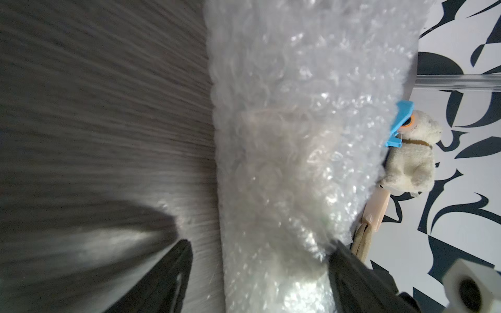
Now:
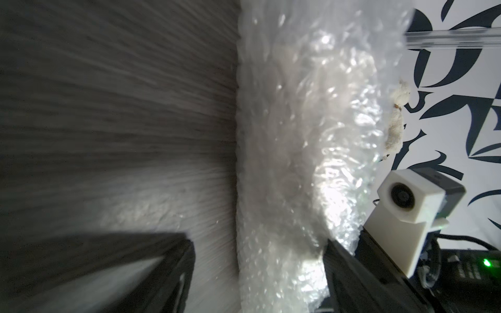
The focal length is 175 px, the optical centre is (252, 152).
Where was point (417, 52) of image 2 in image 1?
[449, 93]
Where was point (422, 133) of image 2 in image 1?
[458, 173]
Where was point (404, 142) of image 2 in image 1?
[436, 181]
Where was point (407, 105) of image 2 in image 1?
[439, 143]
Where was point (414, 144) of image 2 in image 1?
[449, 184]
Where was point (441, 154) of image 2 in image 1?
[482, 197]
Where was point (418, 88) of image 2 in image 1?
[451, 127]
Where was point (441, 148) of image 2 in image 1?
[481, 190]
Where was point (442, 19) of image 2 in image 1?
[473, 65]
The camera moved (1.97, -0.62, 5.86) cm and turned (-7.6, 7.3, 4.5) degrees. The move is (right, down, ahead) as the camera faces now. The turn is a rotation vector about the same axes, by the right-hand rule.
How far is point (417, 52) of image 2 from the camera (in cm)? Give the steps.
In image 1: (449, 93)
Lens distortion: small, but non-square pixels can throw off triangulation
Depth by eye ≈ 59.1 cm
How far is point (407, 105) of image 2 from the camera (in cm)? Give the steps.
In image 1: (439, 143)
Lens distortion: small
Corrected for the turn = (439, 143) rotated by (7.6, -7.3, -4.5) degrees = (398, 109)
Disparity in x = 398 - 407 = -9 px, too small to triangulate
Depth by eye ≈ 59.5 cm
